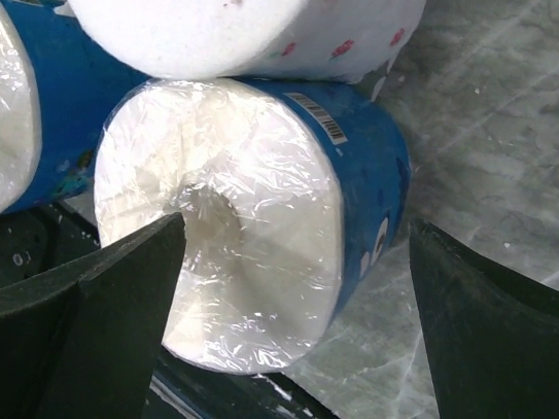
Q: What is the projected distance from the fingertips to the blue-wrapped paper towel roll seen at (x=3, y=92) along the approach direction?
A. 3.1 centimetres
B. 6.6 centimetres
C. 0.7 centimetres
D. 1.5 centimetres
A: B
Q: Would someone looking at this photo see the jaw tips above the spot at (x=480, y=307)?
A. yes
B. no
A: A
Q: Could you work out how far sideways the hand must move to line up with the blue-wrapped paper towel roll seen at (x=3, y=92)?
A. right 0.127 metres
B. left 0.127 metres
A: B
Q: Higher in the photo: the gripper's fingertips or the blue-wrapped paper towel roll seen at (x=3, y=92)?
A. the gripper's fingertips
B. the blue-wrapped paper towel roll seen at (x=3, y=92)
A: B
